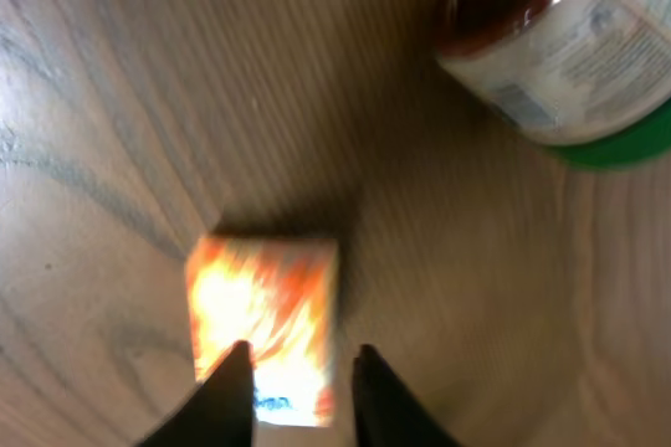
Q: Do the fingers need to come up or go down in the wrist cam's view to aim at the jar near (x=580, y=66)?
A: up
Q: Looking at the image, does the jar near (x=580, y=66) sit to the right of the end effector? (yes/no)
A: yes
Q: After going 3cm forward, am I still short of the jar near (x=580, y=66)? (yes/no)
A: yes
